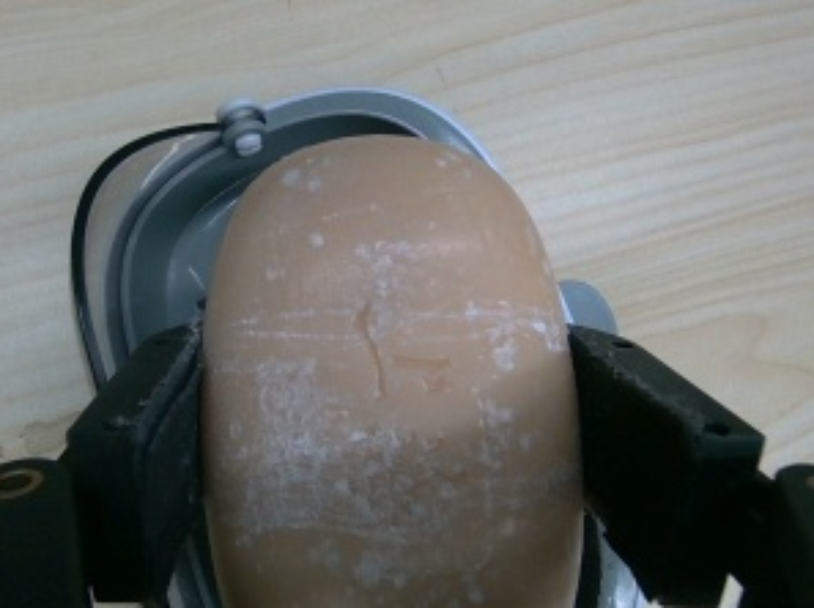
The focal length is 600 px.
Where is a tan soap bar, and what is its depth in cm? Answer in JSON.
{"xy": [393, 469], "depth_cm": 7.4}
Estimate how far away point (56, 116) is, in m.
0.165
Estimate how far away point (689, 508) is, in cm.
6.7
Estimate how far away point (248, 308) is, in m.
0.083
